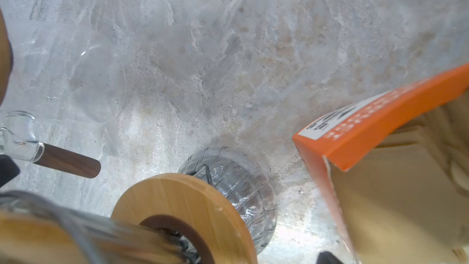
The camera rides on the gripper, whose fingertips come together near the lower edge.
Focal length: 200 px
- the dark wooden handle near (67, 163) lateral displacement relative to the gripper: Left 0.160 m
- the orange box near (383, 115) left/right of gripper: Right
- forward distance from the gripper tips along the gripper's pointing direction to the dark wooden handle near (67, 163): 0.121 m
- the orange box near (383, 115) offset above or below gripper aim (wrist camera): Up 0.066 m
